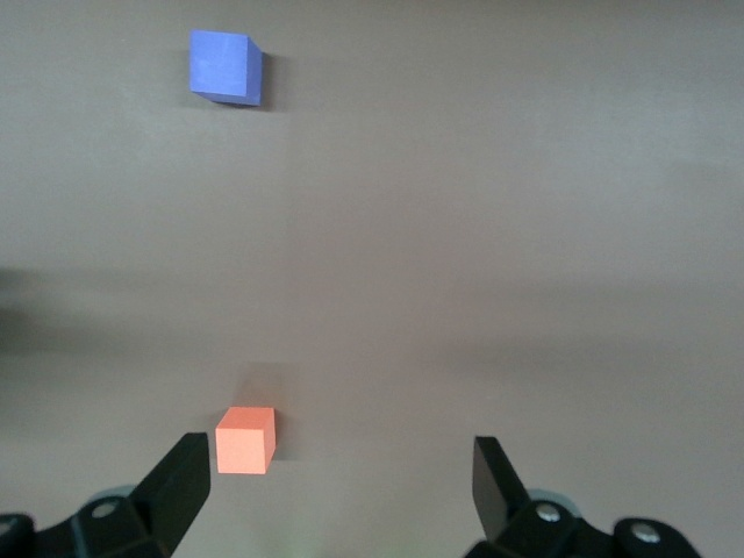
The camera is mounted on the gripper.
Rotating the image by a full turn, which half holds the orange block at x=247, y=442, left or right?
left
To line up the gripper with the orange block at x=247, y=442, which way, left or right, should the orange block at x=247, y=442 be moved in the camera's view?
right
